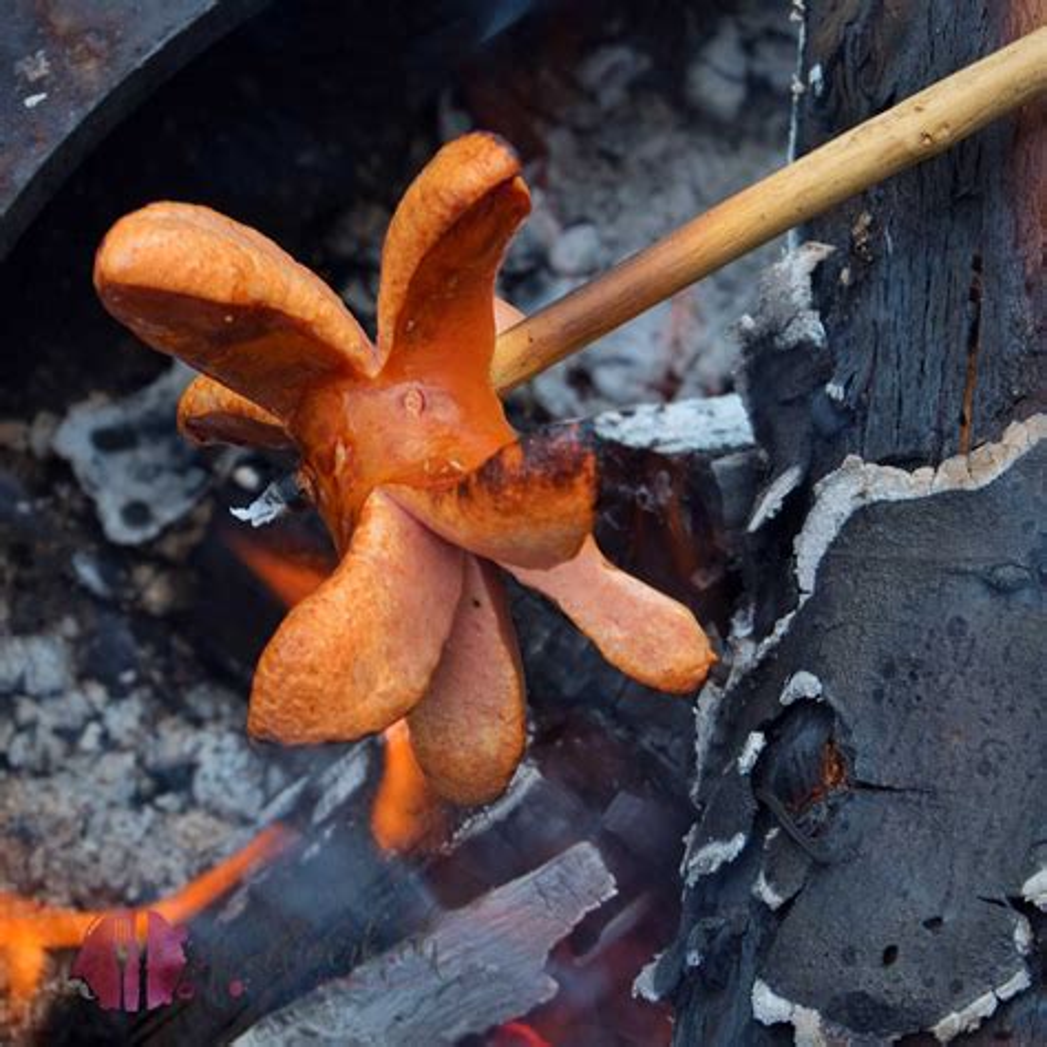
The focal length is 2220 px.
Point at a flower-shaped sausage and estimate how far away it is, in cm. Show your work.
Location: (400, 467)
Edges: (202, 208), (520, 758)
Size in pixels = √((520 - 202)² + (758 - 208)²) = 635 px
Physical size ≈ 9.2 cm
Distance = focal length × physical size / size in pixels = 2220 × 9.2 / 635 = 32.2 cm
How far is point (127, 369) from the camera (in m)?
0.491
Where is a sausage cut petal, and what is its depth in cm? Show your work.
Location: (228, 303)
Edges: (104, 239), (367, 374)
Size in pixels = √((367 - 104)² + (374 - 239)²) = 296 px
Physical size ≈ 4.1 cm
Distance = focal length × physical size / size in pixels = 2220 × 4.1 / 296 = 30.8 cm
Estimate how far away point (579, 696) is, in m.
0.437
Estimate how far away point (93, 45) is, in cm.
39.9
